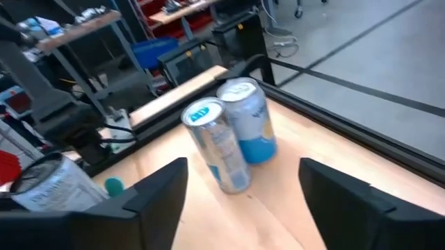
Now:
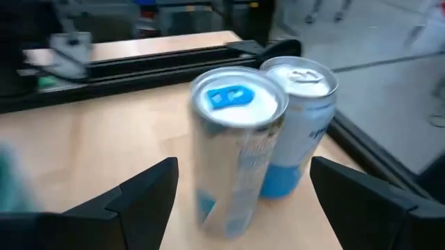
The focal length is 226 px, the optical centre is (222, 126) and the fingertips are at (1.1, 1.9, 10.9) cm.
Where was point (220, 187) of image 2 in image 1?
[213, 156]
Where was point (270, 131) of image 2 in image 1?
[219, 121]
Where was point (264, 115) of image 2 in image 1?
[214, 116]
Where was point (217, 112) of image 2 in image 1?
[195, 122]
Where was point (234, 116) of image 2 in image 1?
[201, 120]
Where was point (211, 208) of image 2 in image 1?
[218, 172]
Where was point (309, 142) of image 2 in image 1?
[257, 120]
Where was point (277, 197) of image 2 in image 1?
[263, 161]
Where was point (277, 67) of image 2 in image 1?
[225, 89]
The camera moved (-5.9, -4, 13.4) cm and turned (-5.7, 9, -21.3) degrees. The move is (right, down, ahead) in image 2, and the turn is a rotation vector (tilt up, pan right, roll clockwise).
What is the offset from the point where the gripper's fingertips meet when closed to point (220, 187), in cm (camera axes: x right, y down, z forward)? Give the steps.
Match in image 1: (213, 156)
Lens distortion: small
Corrected for the turn = (213, 156) rotated by (5.7, -9, 21.3) degrees = (172, 122)
Shift in y = 122 − 187 = -65 px
Pixels from centre = 122 − 126 = -4 px
Depth = (focal length × move down − pixels from centre × move ahead) / shift = (226 × (-4) − (-4) × 13.4) / (-65) = (-904 − (-53.6)) / (-65) = -850.4 / (-65) = 13.1 cm
Right of the camera = (x − centre x) × depth / focal length = (220 − 222) × 13.1 / 226 = -0.1 cm
Down from the camera = (y − centre y) × depth / focal length = (187 − 126) × 13.1 / 226 = 3.5 cm
Offset = (right, down, depth) − fingertips = (-0.1, 3.5, 13.1) − (1.1, 1.9, 10.9) = (-1.2, 1.6, 2.2) cm
Between the fingers? no
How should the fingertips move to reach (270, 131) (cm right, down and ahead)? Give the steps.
Match in image 1: (219, 121)
Lens distortion: small
Corrected for the turn = (219, 121) rotated by (5.7, -9, 21.3) degrees = (190, 91)
Shift in x = 190 − 270 = -80 px
Pixels from centre = 190 − 222 = -32 px
Depth = (focal length × move right − pixels from centre × move ahead) / shift = (226 × (-5.9) − (-32) × 13.4) / (-80) = (-1333.4 − (-428.8)) / (-80) = -904.6 / (-80) = 11.3 cm
Right of the camera = (x − centre x) × depth / focal length = (270 − 222) × 11.3 / 226 = 2.4 cm
Down from the camera = (y − centre y) × depth / focal length = (131 − 126) × 11.3 / 226 = 0.2 cm
Offset = (right, down, depth) − fingertips = (2.4, 0.2, 11.3) − (1.1, 1.9, 10.9) = (1.3, -1.7, 0.4) cm
Between the fingers? maybe
